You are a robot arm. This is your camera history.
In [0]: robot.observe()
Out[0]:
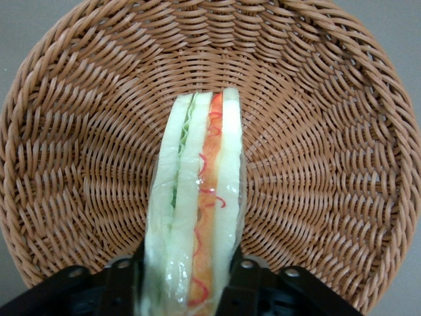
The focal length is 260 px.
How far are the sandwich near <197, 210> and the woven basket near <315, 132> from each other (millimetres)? Approx. 130 millimeters
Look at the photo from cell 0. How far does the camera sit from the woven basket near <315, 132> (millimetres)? Approx. 207 millimeters
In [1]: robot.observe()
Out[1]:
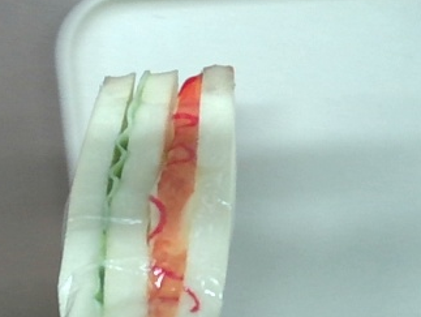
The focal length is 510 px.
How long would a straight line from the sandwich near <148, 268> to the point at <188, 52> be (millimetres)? Approx. 180 millimeters
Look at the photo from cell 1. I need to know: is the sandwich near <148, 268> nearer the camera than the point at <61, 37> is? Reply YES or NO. YES
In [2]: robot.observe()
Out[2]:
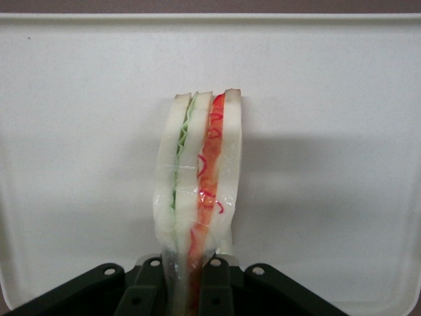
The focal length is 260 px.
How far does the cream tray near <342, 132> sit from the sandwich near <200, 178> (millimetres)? Approx. 139 millimeters
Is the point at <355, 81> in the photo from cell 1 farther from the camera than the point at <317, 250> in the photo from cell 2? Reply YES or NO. YES
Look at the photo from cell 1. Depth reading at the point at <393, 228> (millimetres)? Approx. 310 millimeters
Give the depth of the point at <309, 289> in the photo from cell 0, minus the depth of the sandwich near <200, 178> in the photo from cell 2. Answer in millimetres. -33 millimeters
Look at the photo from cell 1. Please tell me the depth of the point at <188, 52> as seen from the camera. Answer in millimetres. Approx. 282 millimeters
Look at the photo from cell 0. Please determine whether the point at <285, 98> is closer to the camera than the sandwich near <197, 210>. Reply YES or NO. NO
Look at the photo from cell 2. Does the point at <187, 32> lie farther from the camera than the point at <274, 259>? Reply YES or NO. NO
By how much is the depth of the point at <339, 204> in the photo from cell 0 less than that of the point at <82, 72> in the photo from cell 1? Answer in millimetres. 64 millimeters
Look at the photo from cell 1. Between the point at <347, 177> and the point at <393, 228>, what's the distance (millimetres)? Approx. 45 millimeters
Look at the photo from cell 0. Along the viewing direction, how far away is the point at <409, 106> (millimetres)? Approx. 163 millimeters
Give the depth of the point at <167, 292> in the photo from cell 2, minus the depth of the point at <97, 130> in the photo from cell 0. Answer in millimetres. -98 millimeters
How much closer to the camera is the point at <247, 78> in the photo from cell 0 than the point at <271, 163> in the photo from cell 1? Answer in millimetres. 94 millimeters
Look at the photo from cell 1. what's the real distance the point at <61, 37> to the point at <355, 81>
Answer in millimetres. Approx. 163 millimeters
